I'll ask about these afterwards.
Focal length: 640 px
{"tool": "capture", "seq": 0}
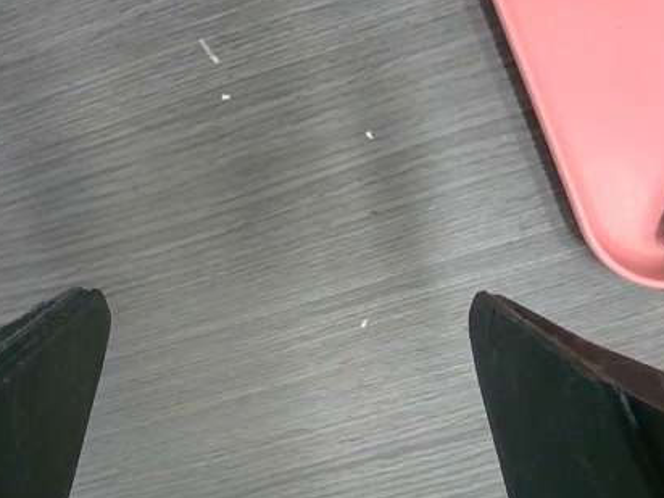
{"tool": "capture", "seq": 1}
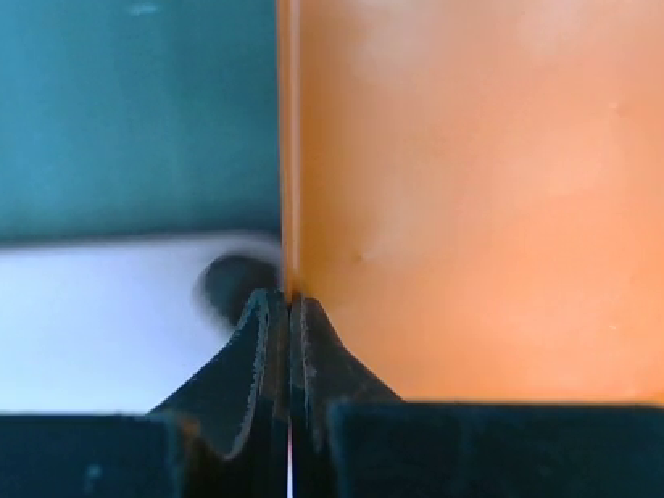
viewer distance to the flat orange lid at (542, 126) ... 6.1 in.
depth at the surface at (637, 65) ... 6.0 in.
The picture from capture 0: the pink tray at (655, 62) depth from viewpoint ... 8.9 in.
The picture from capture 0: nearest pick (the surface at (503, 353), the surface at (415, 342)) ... The surface at (503, 353).
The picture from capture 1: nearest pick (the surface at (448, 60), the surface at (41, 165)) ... The surface at (448, 60).
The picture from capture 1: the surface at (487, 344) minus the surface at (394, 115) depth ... 1.0 in.
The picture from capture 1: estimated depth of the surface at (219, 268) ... 8.2 in.
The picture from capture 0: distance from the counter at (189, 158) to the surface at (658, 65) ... 6.8 in.
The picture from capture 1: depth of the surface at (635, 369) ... 7.2 in.
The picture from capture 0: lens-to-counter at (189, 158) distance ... 9.4 in.
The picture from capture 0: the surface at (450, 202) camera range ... 9.4 in.
